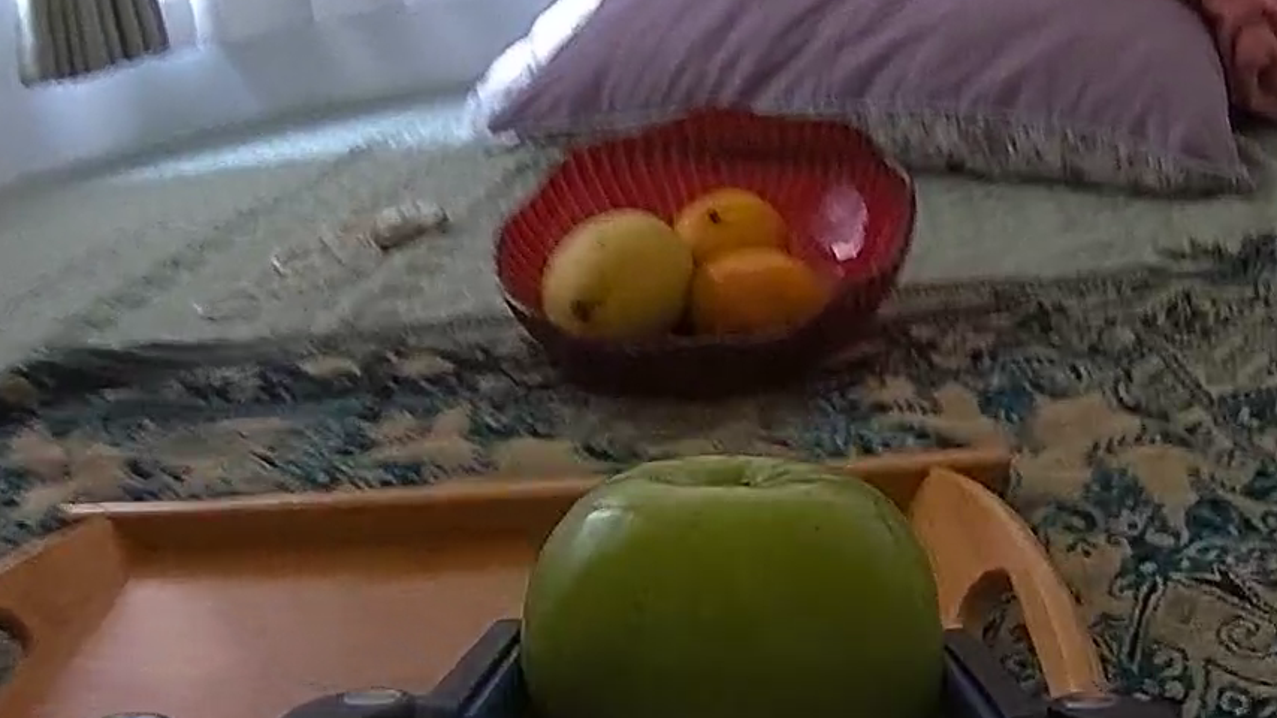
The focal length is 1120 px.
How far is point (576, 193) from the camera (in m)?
0.622
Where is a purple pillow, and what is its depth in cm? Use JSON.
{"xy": [882, 35], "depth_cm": 88.6}
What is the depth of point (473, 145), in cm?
117.3
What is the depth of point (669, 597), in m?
0.113
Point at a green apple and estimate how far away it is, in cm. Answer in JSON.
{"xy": [728, 649], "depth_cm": 11.1}
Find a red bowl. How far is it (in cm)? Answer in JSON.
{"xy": [869, 216], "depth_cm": 57.1}
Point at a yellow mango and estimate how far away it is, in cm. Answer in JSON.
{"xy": [616, 272], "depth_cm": 52.7}
